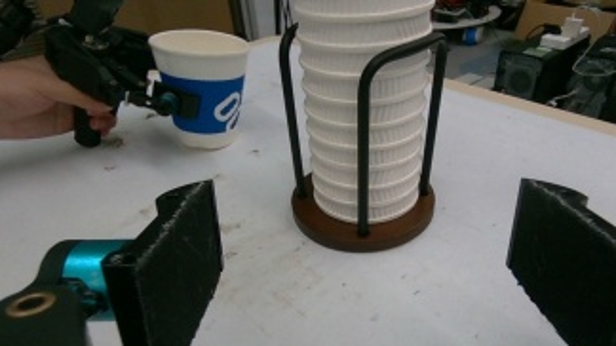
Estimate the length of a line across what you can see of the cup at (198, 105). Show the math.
True size ≈ 11.0 cm
Endpoints: (198, 31), (198, 147)
Size in the image = 147 − 31 = 116 px
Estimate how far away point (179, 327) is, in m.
0.083
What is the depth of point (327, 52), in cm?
21.9
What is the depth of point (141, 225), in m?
0.316
